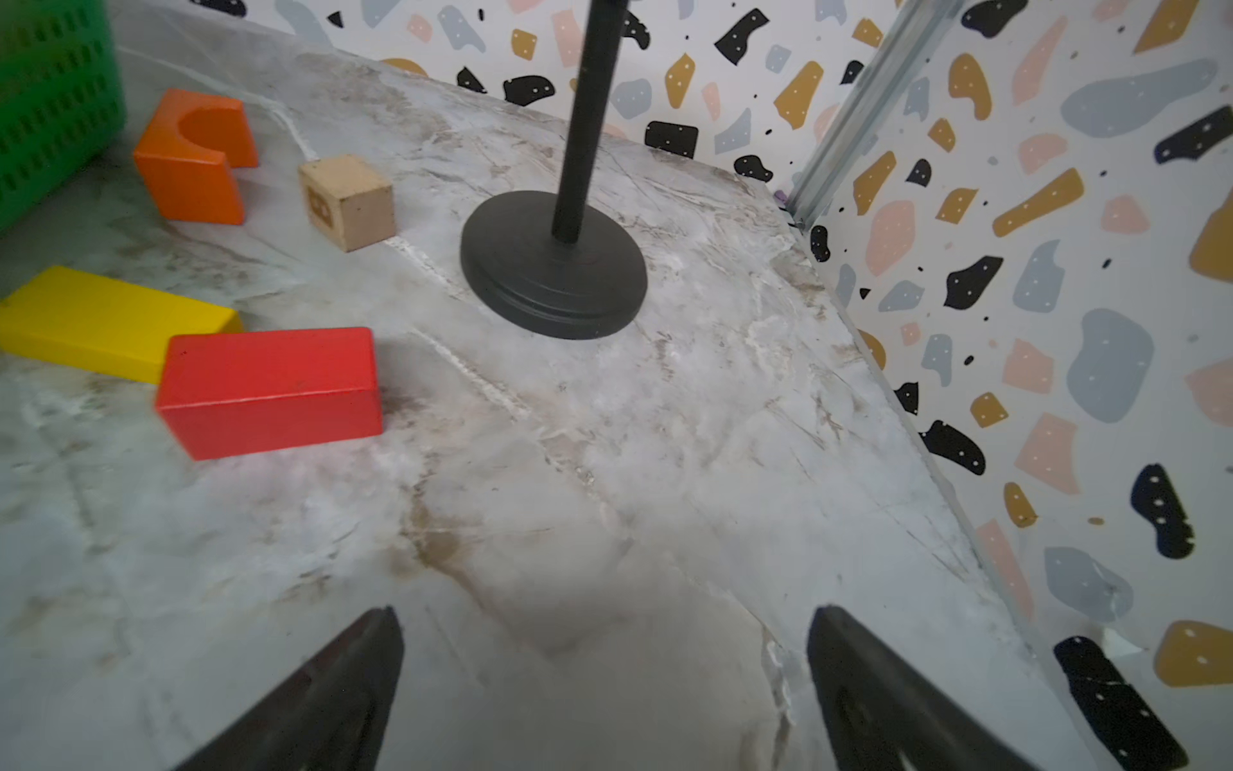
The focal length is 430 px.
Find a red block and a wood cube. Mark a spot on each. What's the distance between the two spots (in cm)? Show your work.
Red block: pixel (254, 392), depth ≈ 13.5 cm
Wood cube: pixel (349, 194), depth ≈ 20.3 cm
Offset across the image ≈ 8.6 cm
Depth offset = 20.3 − 13.5 = 6.8 cm
Total distance = √(offset across the image² + depth offset²) = √(8.6² + 6.8²) = 11.0 cm
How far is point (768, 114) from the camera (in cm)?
43.7
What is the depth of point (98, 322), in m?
0.147
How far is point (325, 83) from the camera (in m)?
0.312
